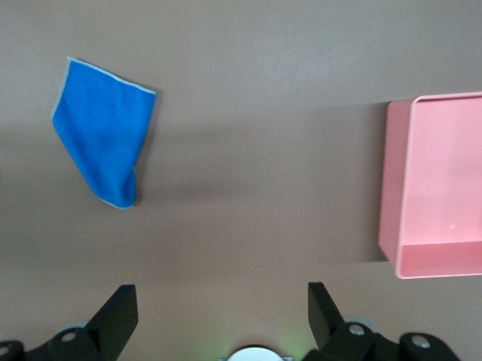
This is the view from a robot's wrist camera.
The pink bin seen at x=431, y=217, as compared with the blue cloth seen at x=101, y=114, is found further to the right in the image.
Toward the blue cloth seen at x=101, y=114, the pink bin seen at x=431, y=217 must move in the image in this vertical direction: up.
